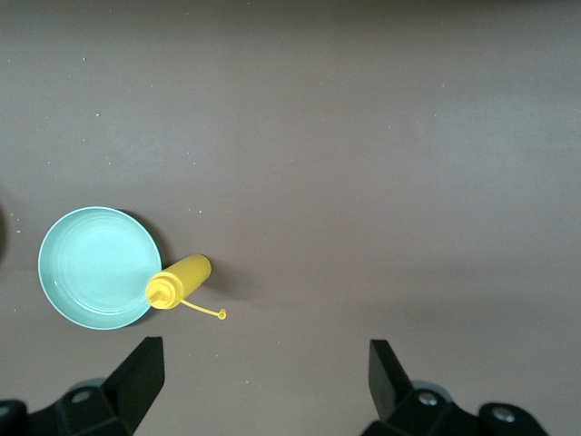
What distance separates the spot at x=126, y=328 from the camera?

0.584 metres

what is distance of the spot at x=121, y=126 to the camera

0.557 metres

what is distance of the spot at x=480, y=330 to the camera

0.565 metres

